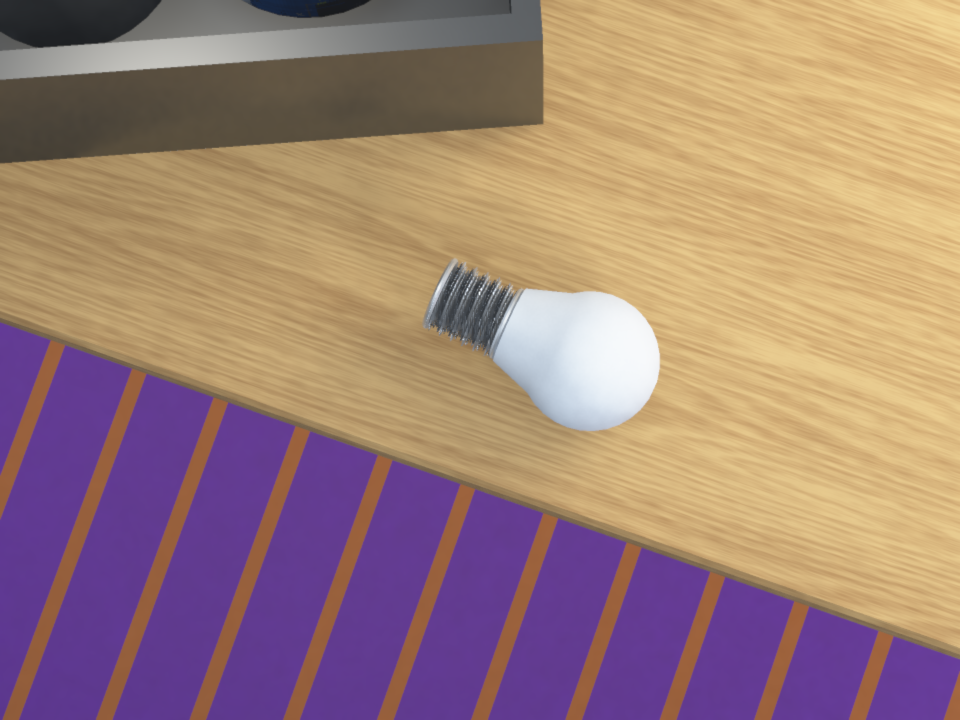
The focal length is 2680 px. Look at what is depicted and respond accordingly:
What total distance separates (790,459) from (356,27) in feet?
0.71

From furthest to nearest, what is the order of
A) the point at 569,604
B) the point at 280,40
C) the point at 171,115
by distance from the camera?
the point at 569,604, the point at 171,115, the point at 280,40

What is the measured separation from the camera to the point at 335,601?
169.2 centimetres

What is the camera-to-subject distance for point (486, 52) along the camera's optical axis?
79.5cm

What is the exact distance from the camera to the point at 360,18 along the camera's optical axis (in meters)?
0.91

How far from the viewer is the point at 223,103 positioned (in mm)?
839

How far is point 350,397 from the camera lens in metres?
0.89

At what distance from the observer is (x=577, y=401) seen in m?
0.85

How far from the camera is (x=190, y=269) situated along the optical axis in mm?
901

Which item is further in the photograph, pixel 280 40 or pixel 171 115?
pixel 171 115

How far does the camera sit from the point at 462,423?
89.2 cm

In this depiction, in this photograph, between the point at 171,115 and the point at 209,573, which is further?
the point at 209,573

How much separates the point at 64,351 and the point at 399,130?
0.85 meters

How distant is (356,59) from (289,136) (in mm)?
107

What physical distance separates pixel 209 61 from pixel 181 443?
0.94 m

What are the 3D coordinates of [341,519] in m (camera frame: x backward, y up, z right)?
(-1.698, -0.101, -0.088)

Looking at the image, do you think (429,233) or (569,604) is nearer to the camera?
(429,233)

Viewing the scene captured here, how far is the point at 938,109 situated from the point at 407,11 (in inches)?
7.16

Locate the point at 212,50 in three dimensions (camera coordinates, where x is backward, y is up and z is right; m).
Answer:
(-0.786, 0.091, -0.079)

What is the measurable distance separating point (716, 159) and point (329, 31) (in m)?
0.17

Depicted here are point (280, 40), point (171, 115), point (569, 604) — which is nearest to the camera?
point (280, 40)

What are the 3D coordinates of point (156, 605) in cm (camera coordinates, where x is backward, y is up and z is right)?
(-169.4, -15.5, -20.5)

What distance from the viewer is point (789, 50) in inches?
35.61
